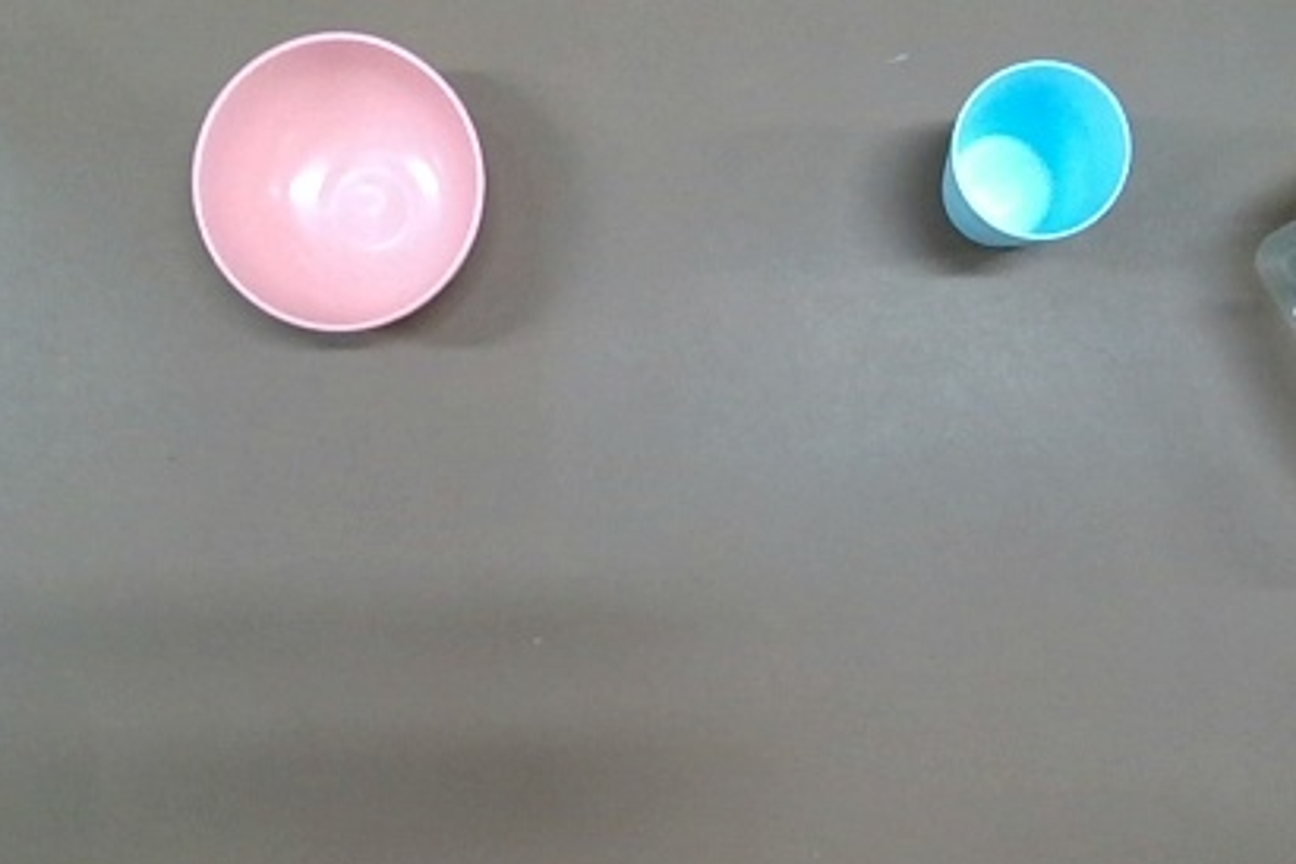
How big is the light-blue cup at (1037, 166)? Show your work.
Real size ≈ 8.5 cm
Endpoints: (1037, 61), (1037, 241)
Size in pixels = 241 - 61 = 180 px
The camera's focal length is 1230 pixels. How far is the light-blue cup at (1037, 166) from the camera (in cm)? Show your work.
Distance = focal length × real size / size in pixels = 1230 × 8.5 / 180 = 58.1 cm
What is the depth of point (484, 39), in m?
0.599
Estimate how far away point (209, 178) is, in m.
0.563
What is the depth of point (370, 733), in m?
0.618
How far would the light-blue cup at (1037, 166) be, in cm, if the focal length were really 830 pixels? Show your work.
Distance = focal length × real size / size in pixels = 830 × 8.5 / 180 = 39.2 cm
